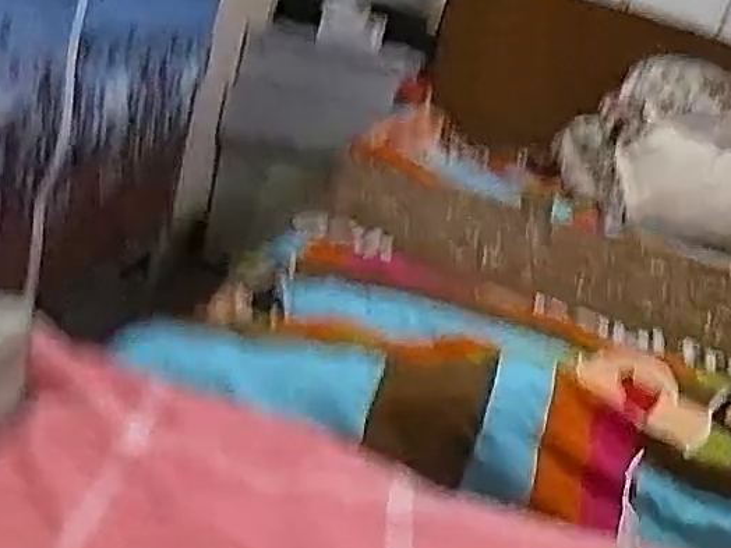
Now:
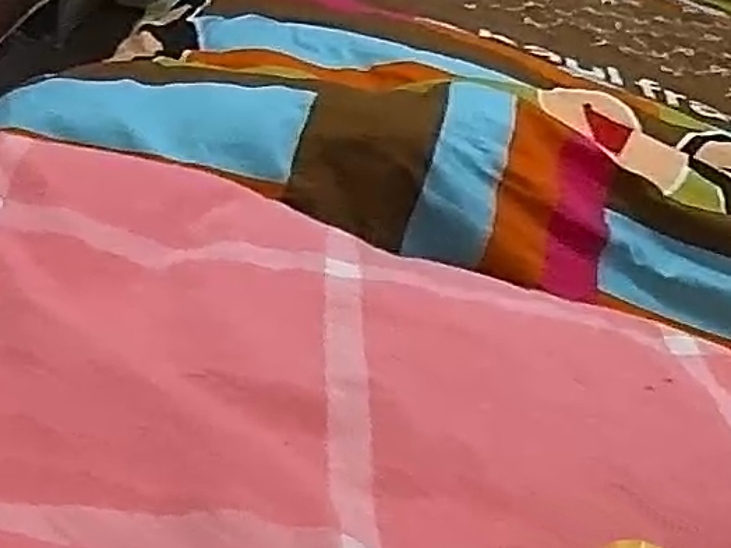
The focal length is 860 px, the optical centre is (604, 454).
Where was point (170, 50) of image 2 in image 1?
[261, 312]
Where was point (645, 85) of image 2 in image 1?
[686, 346]
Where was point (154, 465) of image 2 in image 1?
out of view
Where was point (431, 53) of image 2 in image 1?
[488, 323]
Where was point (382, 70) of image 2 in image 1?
[443, 342]
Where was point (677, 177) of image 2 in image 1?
[701, 436]
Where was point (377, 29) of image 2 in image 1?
[442, 298]
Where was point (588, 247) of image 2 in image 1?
[617, 497]
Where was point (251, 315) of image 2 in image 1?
[335, 527]
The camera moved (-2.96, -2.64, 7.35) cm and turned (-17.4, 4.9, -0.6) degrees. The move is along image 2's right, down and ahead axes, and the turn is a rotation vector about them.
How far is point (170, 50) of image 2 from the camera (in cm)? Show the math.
Same point in image 1: (261, 312)
Lens distortion: too large to triangulate
Depth by eye ≈ 57.5 cm
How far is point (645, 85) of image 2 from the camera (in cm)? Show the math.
Same point in image 1: (686, 346)
Lens distortion: too large to triangulate
Depth by eye ≈ 92.6 cm
